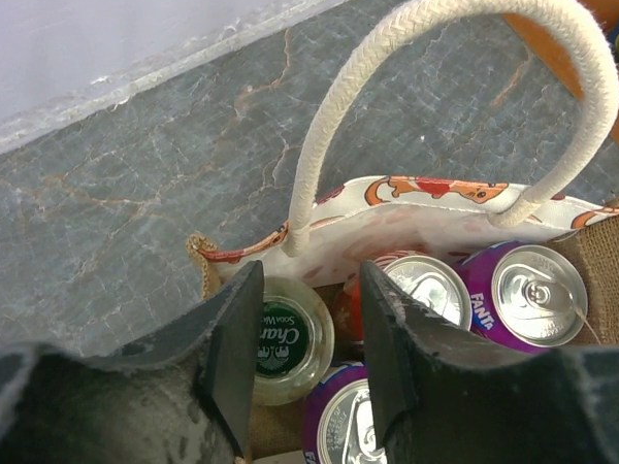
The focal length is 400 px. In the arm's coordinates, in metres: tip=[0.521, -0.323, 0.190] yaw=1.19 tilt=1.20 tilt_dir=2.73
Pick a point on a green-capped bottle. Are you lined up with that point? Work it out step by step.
Green-capped bottle: at (294, 376)
Going straight down, the gripper lands at: (303, 284)
Gap right in the picture ≈ -0.003 m
Gap up in the picture ≈ -0.040 m
Picture right, in the arm's axes = (cos(yaw), sin(yaw)) = (cos(1.19), sin(1.19)) = (0.372, 0.928)
Picture up, in the arm's axes = (-sin(yaw), cos(yaw)) = (-0.928, 0.372)
Move = gap right · picture right + gap up · picture up = -0.003 · (0.372, 0.928) + (-0.040) · (-0.928, 0.372) = (0.036, -0.018) m
Target = tip + move = (0.521, -0.323) + (0.036, -0.018) = (0.557, -0.341) m
Length of the move = √(0.036² + (-0.018)²) = 0.040 m
Lined up (within 0.02 m)? 0.040 ≥ 0.02, so no
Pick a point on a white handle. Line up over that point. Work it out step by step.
White handle: at (540, 0)
Going straight down, the gripper lands at: (303, 284)
Gap right in the picture ≈ 0.056 m
Gap up in the picture ≈ 0.055 m
Picture right, in the arm's axes = (cos(yaw), sin(yaw)) = (cos(1.19), sin(1.19)) = (0.372, 0.928)
Picture up, in the arm's axes = (-sin(yaw), cos(yaw)) = (-0.928, 0.372)
Move = gap right · picture right + gap up · picture up = 0.056 · (0.372, 0.928) + 0.055 · (-0.928, 0.372) = (-0.030, 0.072) m
Target = tip + move = (0.521, -0.323) + (-0.030, 0.072) = (0.491, -0.251) m
Length of the move = √((-0.030)² + 0.072²) = 0.078 m
Already lined up (within 0.02 m)? 0.078 ≥ 0.02, so no
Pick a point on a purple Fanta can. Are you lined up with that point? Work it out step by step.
Purple Fanta can: at (528, 293)
Going straight down, the gripper lands at: (303, 284)
Gap right in the picture ≈ 0.121 m
Gap up in the picture ≈ -0.002 m
Picture right, in the arm's axes = (cos(yaw), sin(yaw)) = (cos(1.19), sin(1.19)) = (0.372, 0.928)
Picture up, in the arm's axes = (-sin(yaw), cos(yaw)) = (-0.928, 0.372)
Move = gap right · picture right + gap up · picture up = 0.121 · (0.372, 0.928) + (-0.002) · (-0.928, 0.372) = (0.047, 0.112) m
Target = tip + move = (0.521, -0.323) + (0.047, 0.112) = (0.568, -0.211) m
Length of the move = √(0.047² + 0.112²) = 0.121 m
Lined up (within 0.02 m)? 0.121 ≥ 0.02, so no
